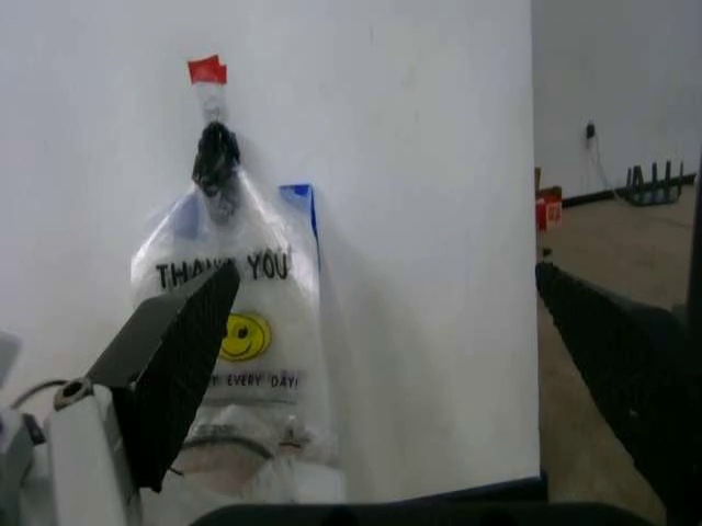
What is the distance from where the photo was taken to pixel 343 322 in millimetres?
628

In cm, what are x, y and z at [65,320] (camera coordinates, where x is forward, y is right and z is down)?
(62.8, -50.1, 7.7)

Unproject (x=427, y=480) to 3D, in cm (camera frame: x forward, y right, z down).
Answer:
(68.6, 15.3, 31.5)

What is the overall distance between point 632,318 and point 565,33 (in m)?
3.020

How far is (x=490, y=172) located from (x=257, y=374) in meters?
0.453

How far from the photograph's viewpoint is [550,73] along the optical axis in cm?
250.2

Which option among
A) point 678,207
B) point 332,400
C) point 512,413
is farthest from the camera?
point 678,207

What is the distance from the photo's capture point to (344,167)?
1.911 ft

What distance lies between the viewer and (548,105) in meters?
2.543

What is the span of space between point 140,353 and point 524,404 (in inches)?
28.29

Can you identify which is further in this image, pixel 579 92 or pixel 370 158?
pixel 579 92

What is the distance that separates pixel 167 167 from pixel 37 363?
1.228 ft

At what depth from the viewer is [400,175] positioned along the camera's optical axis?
23.05 inches

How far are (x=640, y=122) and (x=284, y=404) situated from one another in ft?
10.115

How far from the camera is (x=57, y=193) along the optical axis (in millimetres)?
589

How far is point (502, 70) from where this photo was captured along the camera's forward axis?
55.8 centimetres

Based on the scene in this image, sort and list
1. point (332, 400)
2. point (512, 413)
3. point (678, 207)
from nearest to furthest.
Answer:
1. point (332, 400)
2. point (512, 413)
3. point (678, 207)

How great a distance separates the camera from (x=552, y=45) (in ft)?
8.096

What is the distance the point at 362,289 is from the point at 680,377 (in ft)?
1.802

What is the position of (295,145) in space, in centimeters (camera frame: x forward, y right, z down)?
(57.6, -8.4, -14.3)

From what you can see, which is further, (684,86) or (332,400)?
(684,86)

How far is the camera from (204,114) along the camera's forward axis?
564 millimetres

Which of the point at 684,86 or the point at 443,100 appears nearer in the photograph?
the point at 443,100
